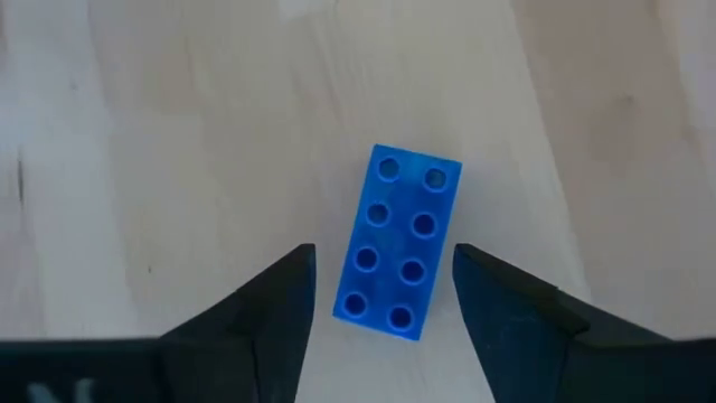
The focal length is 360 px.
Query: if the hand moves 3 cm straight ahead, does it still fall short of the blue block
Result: no
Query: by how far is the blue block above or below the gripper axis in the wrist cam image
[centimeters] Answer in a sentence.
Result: In the gripper frame, the vertical correction needed to align with the blue block is 0.9 cm down.
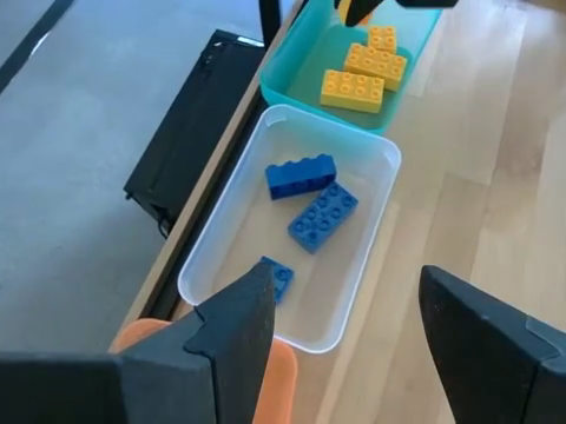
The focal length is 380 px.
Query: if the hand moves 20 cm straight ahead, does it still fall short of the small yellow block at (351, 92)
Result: yes
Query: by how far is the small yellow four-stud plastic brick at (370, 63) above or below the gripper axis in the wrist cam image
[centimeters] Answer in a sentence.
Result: In the gripper frame, the vertical correction needed to align with the small yellow four-stud plastic brick at (370, 63) is 7.1 cm up.
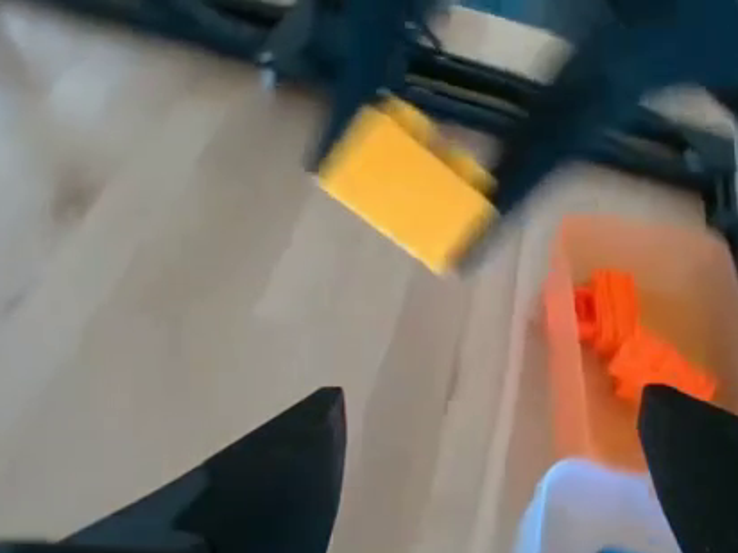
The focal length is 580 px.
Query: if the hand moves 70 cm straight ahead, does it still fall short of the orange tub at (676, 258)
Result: no
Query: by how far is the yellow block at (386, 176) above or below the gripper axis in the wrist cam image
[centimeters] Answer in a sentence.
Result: In the gripper frame, the vertical correction needed to align with the yellow block at (386, 176) is 4.1 cm up.
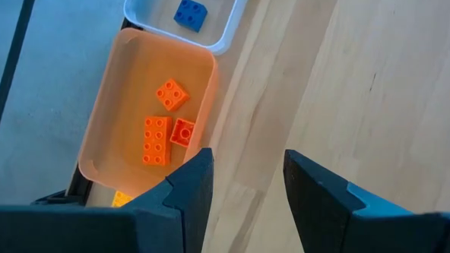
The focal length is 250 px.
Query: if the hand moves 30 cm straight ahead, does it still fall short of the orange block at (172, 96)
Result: no
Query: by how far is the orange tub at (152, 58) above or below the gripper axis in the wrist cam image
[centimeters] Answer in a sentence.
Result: In the gripper frame, the vertical correction needed to align with the orange tub is 1.8 cm up.
